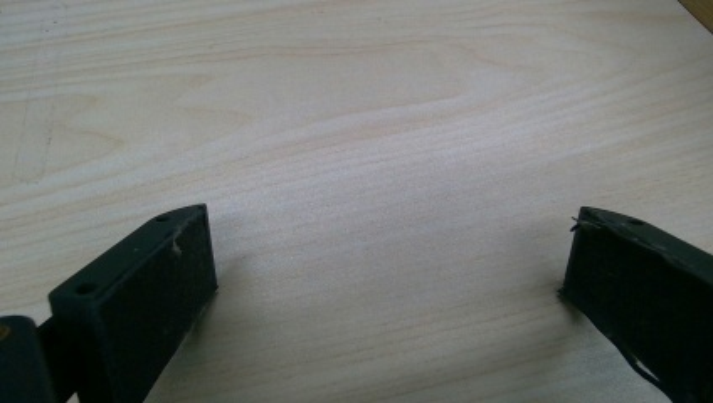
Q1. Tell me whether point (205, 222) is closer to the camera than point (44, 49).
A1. Yes.

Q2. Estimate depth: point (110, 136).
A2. 119 millimeters.

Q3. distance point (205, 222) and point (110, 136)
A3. 67 millimeters.

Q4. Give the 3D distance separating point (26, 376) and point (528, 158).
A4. 125 millimeters.

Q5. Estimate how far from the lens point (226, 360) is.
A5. 89 millimeters.

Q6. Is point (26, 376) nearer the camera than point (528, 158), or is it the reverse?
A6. Point (26, 376).

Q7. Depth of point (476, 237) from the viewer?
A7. 104 millimeters.

